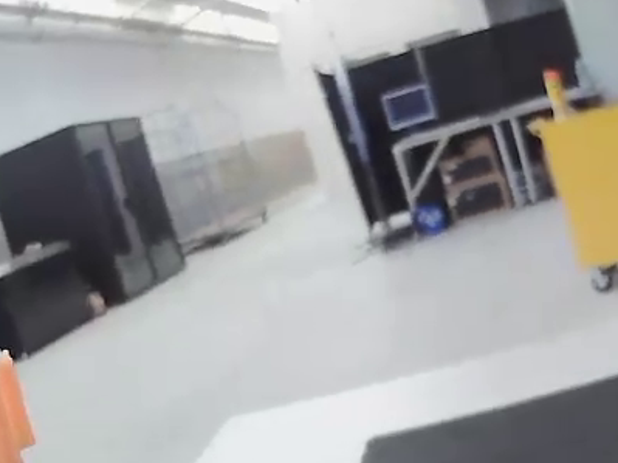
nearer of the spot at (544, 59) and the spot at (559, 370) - the spot at (559, 370)
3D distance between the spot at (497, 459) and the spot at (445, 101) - 7.01 m
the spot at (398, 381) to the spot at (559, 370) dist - 0.24 m
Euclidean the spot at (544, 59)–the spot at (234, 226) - 3.94 m
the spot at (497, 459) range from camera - 0.77 m
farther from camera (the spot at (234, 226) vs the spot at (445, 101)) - the spot at (234, 226)
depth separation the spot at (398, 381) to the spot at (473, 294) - 3.71 m
